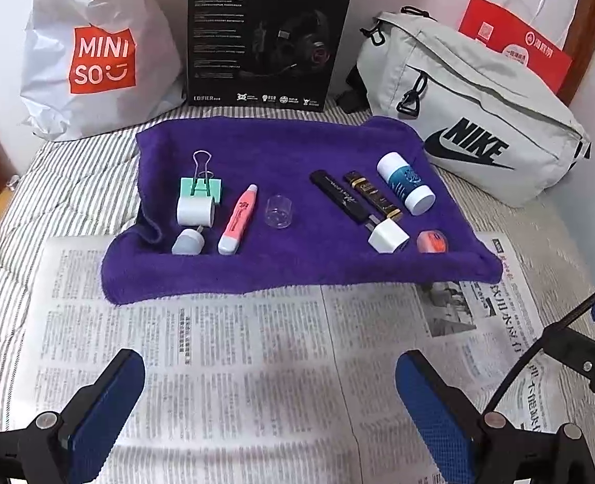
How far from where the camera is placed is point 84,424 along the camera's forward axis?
5.7 cm

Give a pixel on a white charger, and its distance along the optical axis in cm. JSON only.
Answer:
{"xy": [388, 234], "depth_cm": 29.3}

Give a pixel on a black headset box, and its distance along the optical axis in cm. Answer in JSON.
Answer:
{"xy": [267, 31], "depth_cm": 36.0}

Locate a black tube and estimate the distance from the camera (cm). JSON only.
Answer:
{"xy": [338, 195], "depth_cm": 33.6}

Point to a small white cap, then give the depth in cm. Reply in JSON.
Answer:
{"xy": [188, 240], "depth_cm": 25.5}

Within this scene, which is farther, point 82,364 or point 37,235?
point 37,235

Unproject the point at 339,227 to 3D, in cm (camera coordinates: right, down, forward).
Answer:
(4.2, -1.4, 32.3)

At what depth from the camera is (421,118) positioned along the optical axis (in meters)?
0.40

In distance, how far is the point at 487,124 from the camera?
365 mm

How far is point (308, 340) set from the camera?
0.812 feet

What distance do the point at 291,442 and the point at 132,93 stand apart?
41.1 cm

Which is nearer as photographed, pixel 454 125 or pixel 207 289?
pixel 207 289

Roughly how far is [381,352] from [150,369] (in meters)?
0.19

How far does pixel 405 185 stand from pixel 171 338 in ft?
0.94

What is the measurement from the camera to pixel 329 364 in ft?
0.78

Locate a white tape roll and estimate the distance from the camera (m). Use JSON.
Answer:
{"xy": [196, 212], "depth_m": 0.273}

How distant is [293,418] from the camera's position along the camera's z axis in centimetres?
20.4

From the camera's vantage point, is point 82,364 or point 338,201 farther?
point 338,201

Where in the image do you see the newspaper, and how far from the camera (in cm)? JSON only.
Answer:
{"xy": [223, 396], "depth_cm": 20.6}

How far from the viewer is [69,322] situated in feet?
0.70

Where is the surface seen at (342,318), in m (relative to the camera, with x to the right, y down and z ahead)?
(0.039, 0.065, 0.266)

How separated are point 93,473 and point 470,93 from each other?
50.2cm

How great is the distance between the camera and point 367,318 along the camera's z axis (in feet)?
0.88
